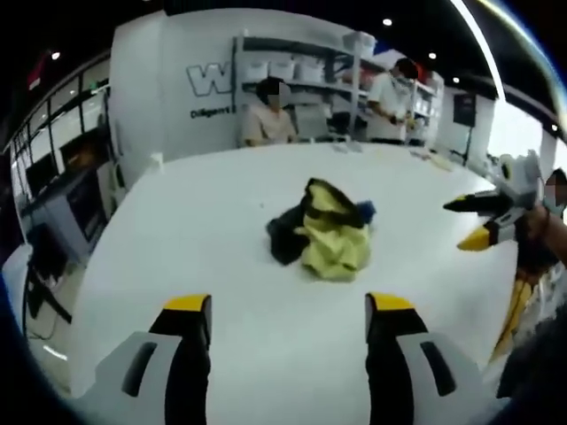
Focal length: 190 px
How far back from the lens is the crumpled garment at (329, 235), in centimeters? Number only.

32.5

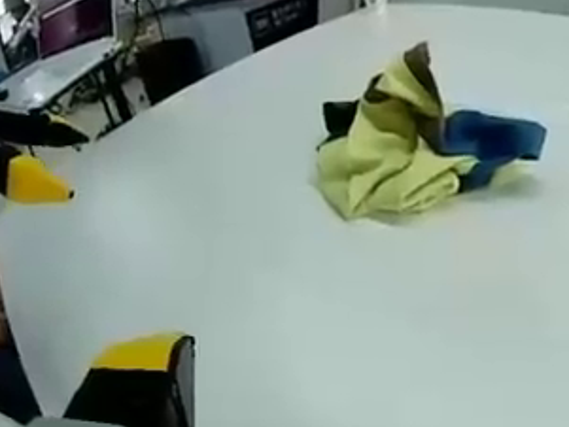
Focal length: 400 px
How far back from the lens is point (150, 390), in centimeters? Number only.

8.6

